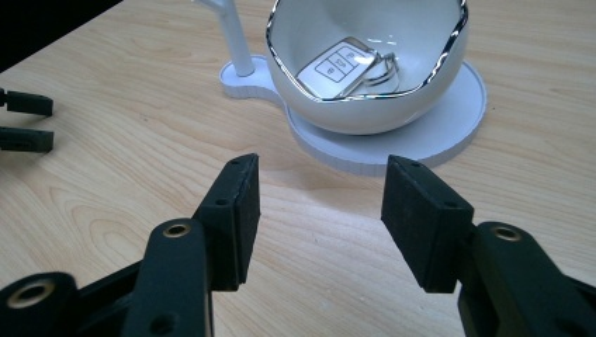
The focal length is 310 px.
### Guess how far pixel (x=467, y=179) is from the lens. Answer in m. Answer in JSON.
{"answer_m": 0.216}

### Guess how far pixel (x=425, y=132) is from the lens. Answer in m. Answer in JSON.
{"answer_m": 0.231}

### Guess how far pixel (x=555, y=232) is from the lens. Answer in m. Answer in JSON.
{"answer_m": 0.184}

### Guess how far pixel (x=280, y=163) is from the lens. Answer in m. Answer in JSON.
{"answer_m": 0.256}

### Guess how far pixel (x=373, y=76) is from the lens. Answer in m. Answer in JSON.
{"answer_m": 0.244}

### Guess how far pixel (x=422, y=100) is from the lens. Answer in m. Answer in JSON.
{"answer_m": 0.187}

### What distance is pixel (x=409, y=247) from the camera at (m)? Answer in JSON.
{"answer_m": 0.087}

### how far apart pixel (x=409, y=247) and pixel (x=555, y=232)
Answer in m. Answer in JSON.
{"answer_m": 0.158}

